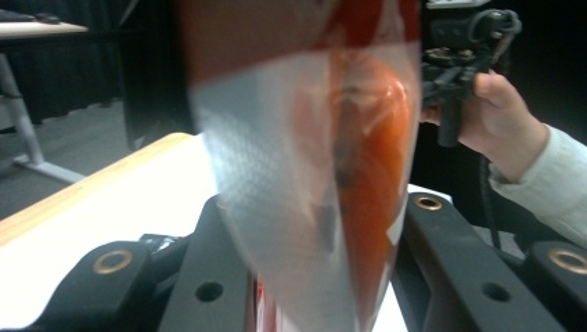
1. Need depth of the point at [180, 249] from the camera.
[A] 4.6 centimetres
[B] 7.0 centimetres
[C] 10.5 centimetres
[B]
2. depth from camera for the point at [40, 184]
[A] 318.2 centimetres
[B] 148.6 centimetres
[B]
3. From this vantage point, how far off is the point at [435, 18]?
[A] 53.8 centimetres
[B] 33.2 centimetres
[B]
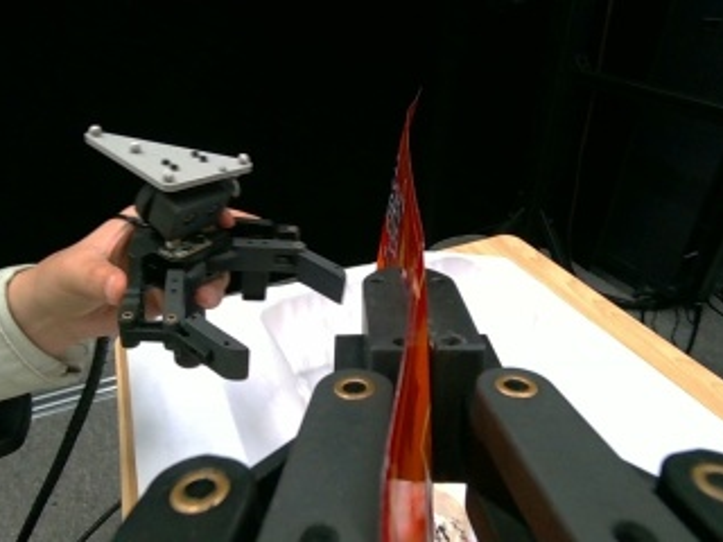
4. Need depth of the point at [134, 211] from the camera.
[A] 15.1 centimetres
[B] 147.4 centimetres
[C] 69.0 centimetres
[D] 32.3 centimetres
[D]
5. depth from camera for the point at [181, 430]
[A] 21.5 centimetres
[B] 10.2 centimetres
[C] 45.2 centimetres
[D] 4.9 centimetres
[C]
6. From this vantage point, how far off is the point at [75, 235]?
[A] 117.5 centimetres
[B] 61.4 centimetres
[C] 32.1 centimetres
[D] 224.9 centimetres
[A]
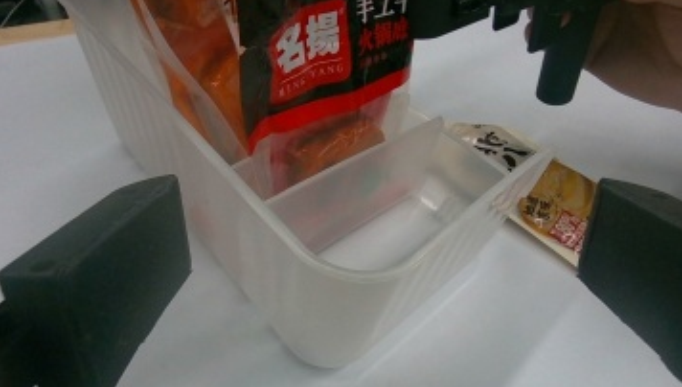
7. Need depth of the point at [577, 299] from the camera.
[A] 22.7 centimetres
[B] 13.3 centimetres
[A]
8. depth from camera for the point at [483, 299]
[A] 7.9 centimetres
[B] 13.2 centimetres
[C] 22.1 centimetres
[C]
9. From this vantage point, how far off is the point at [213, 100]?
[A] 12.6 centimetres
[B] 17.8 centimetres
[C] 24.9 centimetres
[B]
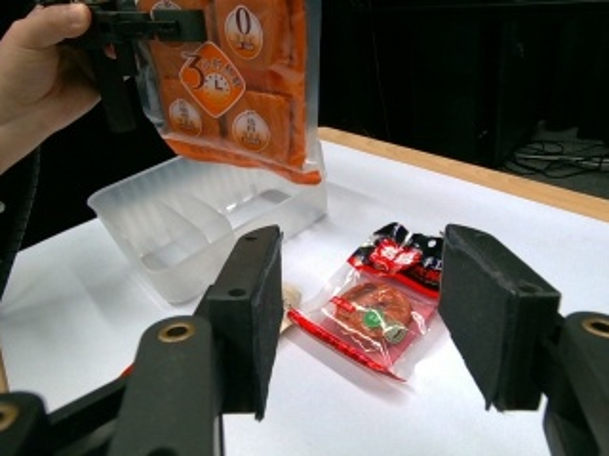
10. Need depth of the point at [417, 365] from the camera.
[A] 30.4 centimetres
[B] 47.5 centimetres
[A]
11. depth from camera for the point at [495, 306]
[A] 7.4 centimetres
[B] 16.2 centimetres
[A]
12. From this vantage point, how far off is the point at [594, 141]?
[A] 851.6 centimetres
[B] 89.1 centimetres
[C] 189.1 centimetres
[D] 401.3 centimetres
[C]
